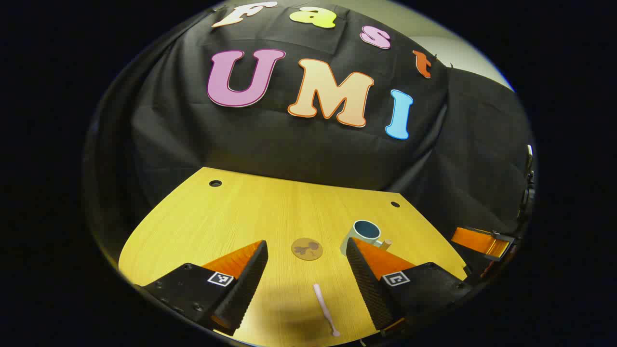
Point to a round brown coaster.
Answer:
(307, 249)

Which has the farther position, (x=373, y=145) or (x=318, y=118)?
(x=373, y=145)

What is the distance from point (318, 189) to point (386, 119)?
0.495m

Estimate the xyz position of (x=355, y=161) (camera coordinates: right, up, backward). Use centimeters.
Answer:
(21.8, 9.4, -69.9)

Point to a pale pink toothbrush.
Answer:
(325, 309)

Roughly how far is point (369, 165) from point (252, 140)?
55.7 cm

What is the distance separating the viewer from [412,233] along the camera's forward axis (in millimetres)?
463

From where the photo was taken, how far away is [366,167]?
2.376ft

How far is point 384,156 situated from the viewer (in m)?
0.707

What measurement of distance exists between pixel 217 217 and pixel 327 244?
31.5 cm

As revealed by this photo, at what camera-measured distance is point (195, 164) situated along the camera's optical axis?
0.570 metres

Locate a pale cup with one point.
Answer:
[362,235]

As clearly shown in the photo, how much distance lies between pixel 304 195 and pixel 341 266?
14.00 inches

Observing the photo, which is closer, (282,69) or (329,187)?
(282,69)

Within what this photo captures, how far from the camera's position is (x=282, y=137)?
1.966 feet

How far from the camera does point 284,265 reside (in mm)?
287

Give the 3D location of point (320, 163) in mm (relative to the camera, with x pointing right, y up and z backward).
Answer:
(52, 77, -685)

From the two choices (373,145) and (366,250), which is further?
(373,145)

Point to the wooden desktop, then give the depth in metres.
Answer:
(270, 212), 0.458 metres

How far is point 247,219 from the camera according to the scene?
403 mm

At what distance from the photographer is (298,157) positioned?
0.655m
